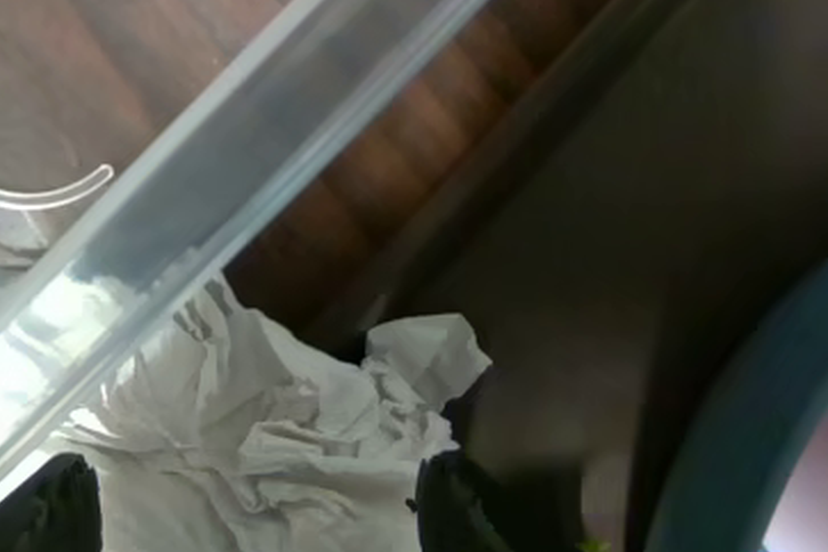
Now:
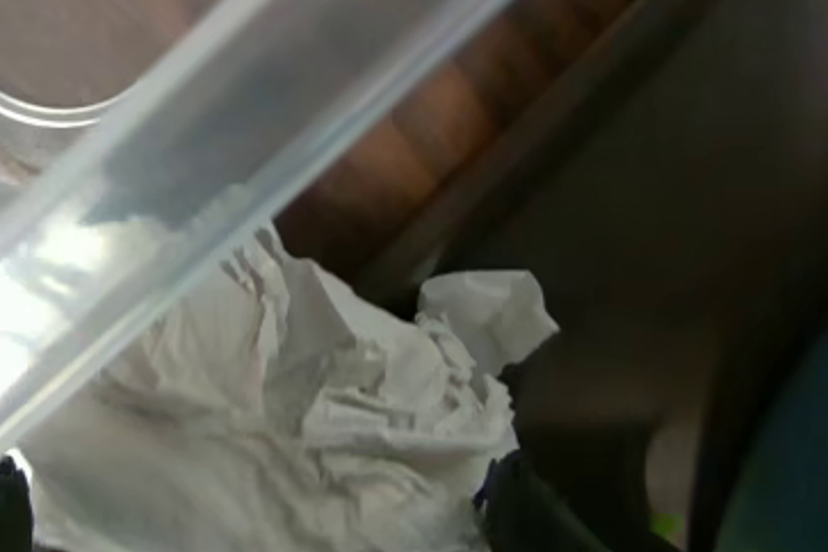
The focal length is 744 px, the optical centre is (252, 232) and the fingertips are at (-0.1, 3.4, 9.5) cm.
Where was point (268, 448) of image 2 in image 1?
[214, 480]
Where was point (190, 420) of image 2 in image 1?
[148, 458]
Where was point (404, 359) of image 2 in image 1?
[338, 393]
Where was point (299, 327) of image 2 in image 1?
[244, 368]
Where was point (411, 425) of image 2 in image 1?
[346, 453]
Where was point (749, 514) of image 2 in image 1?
[666, 535]
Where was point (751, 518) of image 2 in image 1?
[667, 540]
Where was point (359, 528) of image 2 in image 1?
[290, 549]
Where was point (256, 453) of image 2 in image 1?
[204, 485]
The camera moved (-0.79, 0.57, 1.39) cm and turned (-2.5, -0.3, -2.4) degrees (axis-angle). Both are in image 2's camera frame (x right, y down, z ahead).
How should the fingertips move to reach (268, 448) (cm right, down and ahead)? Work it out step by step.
In image 1: (214, 480)
Lens distortion: small
Without the rotation = (214, 480) rotated by (2.5, 0.3, 2.4) degrees = (209, 443)
Parallax in x = 209 - 268 = -59 px
Pixels from centre = 209 - 252 = -43 px
Depth = (focal length * move right - pixels from centre * move ahead) / parallax = (744 * (-0.79) - (-43) * 1.39) / (-59) = (-587.76 - (-59.77)) / (-59) = -527.99 / (-59) = 8.9 cm
Right of the camera = (x - centre x) * depth / focal length = (268 - 252) * 8.9 / 744 = 0.2 cm
Down from the camera = (y - centre y) * depth / focal length = (448 - 232) * 8.9 / 744 = 2.6 cm
From the fingertips = (right, down, depth) - fingertips = (0.2, 2.6, 8.9) - (-0.1, 3.4, 9.5) = (0.3, -0.8, -0.6) cm
Between the fingers? yes
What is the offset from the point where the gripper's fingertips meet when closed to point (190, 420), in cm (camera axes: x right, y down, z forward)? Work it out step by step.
In image 1: (148, 458)
Lens distortion: small
Without the rotation = (148, 458) rotated by (2.5, 0.3, 2.4) degrees = (145, 418)
Parallax in x = 145 - 190 = -45 px
Pixels from centre = 145 - 252 = -107 px
Depth = (focal length * move right - pixels from centre * move ahead) / parallax = (744 * (-0.79) - (-107) * 1.39) / (-45) = (-587.76 - (-148.73)) / (-45) = -439.03 / (-45) = 9.8 cm
Right of the camera = (x - centre x) * depth / focal length = (190 - 252) * 9.8 / 744 = -0.8 cm
Down from the camera = (y - centre y) * depth / focal length = (420 - 232) * 9.8 / 744 = 2.5 cm
From the fingertips = (right, down, depth) - fingertips = (-0.8, 2.5, 9.8) - (-0.1, 3.4, 9.5) = (-0.7, -0.9, 0.3) cm
Between the fingers? maybe
